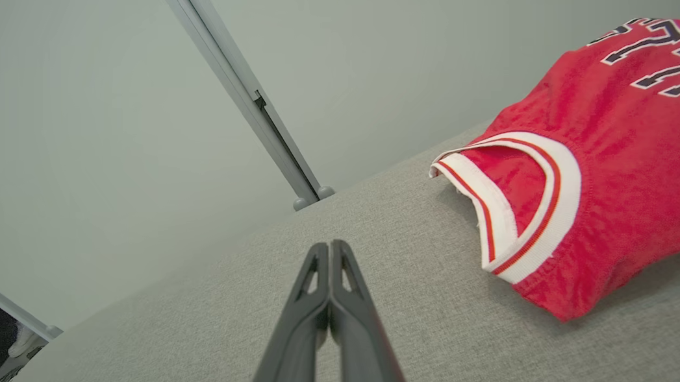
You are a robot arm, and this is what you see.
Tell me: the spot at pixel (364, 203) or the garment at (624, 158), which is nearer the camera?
That's the garment at (624, 158).
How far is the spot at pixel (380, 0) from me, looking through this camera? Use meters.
Depth: 0.598 m.
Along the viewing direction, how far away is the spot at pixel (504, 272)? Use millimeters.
Close to 183 mm.
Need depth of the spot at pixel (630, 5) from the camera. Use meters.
Somewhere near 0.615 m.
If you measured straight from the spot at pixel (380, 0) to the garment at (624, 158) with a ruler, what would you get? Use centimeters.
It comes to 54.2 cm.
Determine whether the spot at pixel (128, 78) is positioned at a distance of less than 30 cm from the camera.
no
